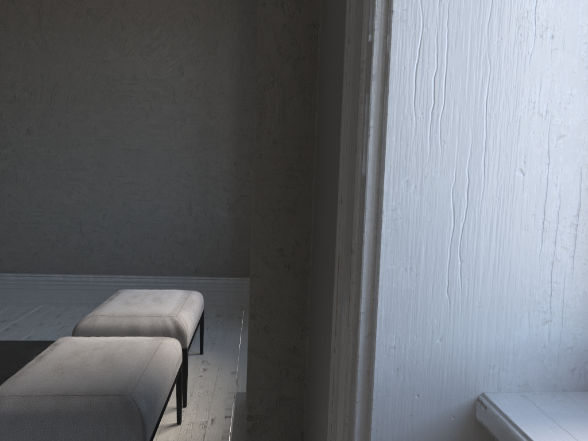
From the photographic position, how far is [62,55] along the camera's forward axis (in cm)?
435

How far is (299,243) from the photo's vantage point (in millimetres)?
1646

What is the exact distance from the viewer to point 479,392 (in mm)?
777

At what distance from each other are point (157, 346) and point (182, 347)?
416mm

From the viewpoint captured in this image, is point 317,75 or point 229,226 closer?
point 317,75

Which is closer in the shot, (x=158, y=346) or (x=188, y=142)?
(x=158, y=346)

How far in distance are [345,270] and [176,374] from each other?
1.68 meters

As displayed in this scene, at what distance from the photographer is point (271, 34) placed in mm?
1581

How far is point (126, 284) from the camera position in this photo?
4.54 metres

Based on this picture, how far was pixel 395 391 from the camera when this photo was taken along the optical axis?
0.76m

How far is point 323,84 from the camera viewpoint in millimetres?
1492

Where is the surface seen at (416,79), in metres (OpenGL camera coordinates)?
(0.14, 0.20, -0.73)

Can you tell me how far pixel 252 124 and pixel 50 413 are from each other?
3.31 meters

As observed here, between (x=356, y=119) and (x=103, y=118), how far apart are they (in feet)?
13.7

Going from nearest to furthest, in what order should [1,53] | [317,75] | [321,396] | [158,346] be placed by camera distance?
[321,396], [317,75], [158,346], [1,53]

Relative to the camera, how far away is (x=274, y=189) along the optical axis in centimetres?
162

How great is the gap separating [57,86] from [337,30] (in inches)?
154

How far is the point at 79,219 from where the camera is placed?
14.7 ft

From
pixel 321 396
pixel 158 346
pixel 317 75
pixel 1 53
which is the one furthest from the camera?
pixel 1 53

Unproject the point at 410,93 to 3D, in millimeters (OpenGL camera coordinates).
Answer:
(135, 181, -726)

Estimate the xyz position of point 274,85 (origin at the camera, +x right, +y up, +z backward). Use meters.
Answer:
(-0.13, 0.42, -1.60)

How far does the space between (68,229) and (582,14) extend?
14.9ft

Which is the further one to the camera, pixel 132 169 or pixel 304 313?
pixel 132 169
